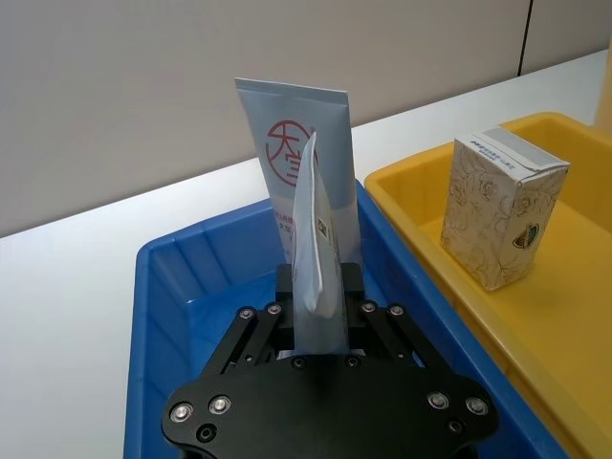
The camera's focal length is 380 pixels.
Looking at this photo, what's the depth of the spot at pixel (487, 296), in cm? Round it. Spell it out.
Twenty-eight centimetres.
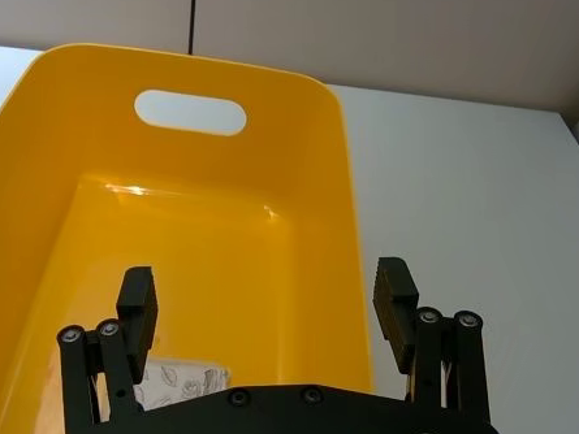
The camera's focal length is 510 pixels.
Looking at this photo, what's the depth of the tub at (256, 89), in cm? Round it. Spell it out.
Thirty-four centimetres.
